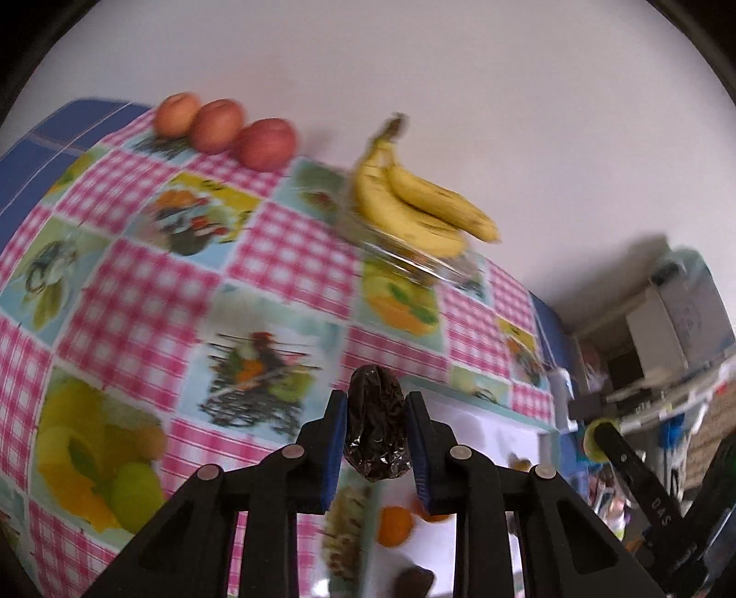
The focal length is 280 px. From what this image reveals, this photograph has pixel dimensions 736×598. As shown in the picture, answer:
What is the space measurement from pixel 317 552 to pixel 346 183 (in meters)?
0.43

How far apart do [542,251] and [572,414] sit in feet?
1.00

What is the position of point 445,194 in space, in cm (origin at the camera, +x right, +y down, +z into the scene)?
(8.3, -14.9, 29.4)

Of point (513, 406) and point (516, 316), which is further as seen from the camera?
point (516, 316)

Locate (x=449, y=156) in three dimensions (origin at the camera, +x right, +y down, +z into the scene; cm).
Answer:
(11.0, -24.1, 34.5)

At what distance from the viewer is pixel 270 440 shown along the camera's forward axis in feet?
0.61

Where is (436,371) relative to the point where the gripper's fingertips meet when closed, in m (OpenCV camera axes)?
(0.068, 0.016, 0.159)

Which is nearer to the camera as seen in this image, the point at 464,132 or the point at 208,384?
the point at 208,384

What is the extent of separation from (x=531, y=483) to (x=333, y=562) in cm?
18.8

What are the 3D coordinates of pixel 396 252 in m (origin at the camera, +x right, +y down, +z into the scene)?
(0.025, -0.077, 0.297)

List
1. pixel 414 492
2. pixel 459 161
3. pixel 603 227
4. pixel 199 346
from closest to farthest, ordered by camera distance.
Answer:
pixel 199 346, pixel 414 492, pixel 459 161, pixel 603 227

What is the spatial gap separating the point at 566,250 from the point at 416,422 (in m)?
0.53

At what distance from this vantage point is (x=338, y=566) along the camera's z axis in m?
0.16

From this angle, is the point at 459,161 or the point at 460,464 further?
the point at 459,161

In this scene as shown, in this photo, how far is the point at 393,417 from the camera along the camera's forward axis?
11.7 centimetres

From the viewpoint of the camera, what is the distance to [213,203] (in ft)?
0.79

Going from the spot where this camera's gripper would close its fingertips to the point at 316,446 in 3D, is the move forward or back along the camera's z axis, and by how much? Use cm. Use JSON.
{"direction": "back", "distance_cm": 5.1}

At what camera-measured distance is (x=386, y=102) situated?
290mm

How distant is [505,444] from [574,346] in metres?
0.46

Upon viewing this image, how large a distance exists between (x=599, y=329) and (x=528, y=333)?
1.119 ft

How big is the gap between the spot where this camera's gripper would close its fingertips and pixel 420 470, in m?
0.06

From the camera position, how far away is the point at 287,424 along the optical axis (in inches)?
7.82

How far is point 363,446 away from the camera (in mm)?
112

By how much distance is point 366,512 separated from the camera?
0.637 feet

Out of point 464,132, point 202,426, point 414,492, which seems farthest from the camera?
point 464,132

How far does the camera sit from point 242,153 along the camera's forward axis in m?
0.27

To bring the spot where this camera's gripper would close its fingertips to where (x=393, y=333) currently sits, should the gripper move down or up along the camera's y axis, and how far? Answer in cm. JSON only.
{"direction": "up", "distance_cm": 2.5}
